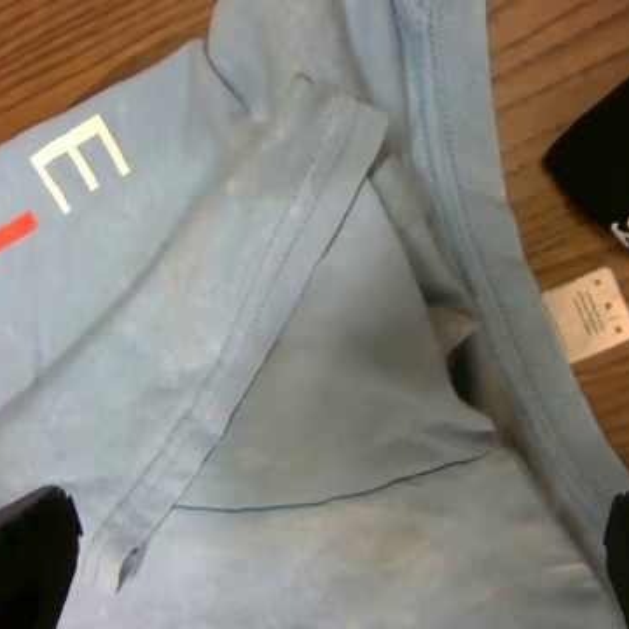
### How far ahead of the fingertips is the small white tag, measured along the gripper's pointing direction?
10.3 cm

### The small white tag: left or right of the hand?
Right

